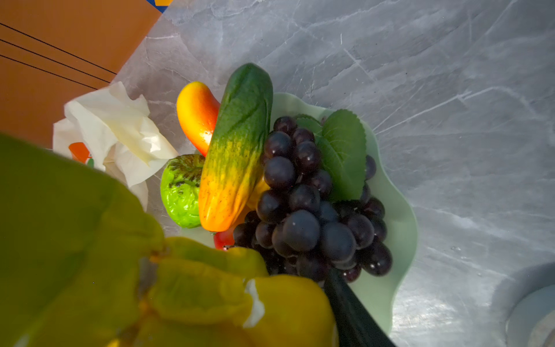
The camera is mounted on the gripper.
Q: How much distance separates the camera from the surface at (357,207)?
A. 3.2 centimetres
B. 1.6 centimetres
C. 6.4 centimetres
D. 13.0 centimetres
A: D. 13.0 centimetres
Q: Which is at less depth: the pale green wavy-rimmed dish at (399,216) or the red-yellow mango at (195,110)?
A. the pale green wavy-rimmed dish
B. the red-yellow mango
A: A. the pale green wavy-rimmed dish
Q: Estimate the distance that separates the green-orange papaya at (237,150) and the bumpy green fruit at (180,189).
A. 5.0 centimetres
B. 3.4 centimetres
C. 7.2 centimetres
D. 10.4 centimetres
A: C. 7.2 centimetres
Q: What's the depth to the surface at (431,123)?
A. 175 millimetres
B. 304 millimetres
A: A. 175 millimetres
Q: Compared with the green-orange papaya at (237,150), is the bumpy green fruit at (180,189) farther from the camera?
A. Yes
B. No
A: A. Yes
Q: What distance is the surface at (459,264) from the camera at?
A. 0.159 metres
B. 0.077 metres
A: A. 0.159 metres
